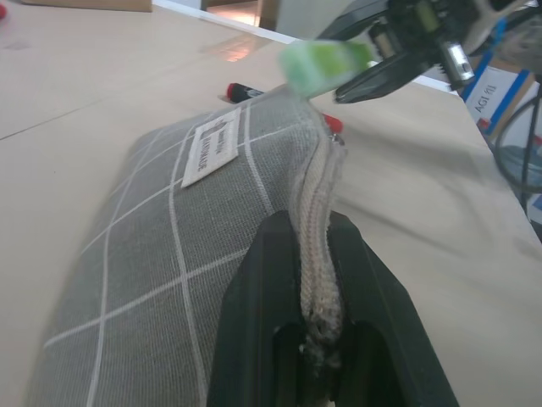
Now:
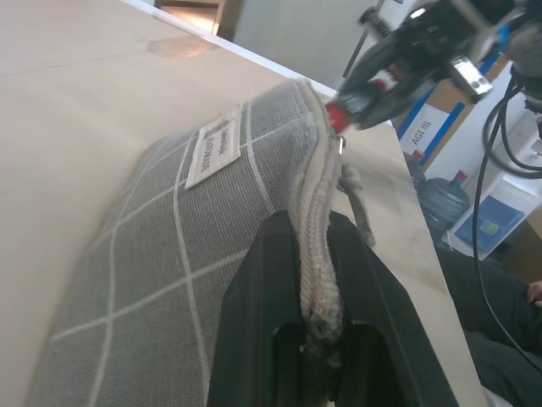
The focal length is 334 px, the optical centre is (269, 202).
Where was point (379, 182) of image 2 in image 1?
[456, 156]
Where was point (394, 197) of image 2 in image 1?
[473, 170]
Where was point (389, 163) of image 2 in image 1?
[461, 135]
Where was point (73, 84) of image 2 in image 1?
[157, 96]
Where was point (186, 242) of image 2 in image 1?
moved
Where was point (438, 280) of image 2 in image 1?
[536, 249]
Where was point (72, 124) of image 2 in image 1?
hidden
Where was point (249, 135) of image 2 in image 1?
moved
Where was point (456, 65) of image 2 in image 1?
moved
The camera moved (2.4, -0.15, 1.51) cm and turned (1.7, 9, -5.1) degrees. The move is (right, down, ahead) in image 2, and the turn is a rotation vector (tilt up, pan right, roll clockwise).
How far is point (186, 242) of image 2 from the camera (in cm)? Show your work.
In image 1: it moved, so can't triangulate
Depth ≈ 12.1 cm
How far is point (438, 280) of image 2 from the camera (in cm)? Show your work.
In image 1: (536, 249)
Lens distortion: too large to triangulate
Depth ≈ 24.9 cm
